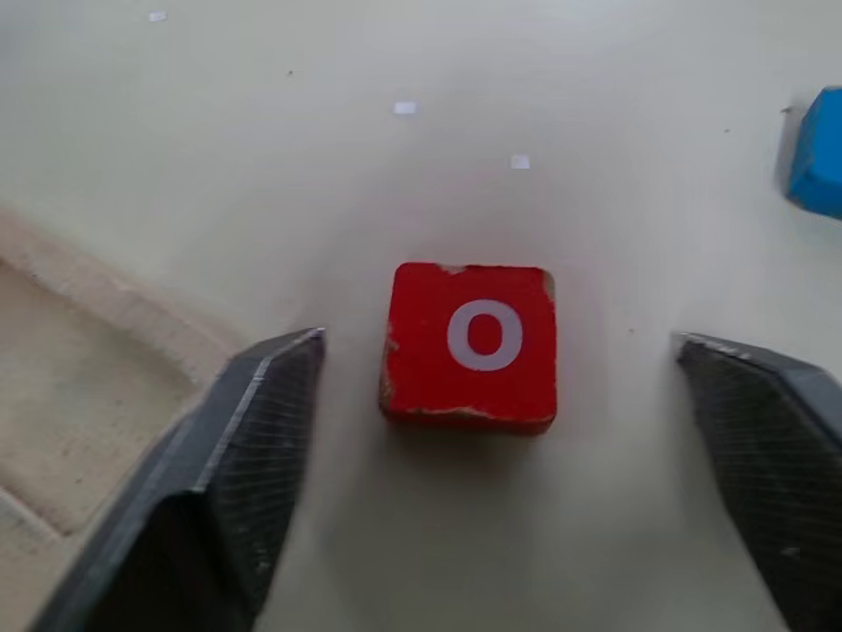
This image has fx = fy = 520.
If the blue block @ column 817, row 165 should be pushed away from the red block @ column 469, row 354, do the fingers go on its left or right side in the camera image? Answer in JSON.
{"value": "left"}
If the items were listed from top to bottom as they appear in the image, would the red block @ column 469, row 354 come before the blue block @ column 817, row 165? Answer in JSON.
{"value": "no"}
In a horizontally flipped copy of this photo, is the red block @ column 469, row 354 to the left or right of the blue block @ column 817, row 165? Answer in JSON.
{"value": "right"}
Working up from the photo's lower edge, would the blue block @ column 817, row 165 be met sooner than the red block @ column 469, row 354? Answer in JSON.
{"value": "no"}
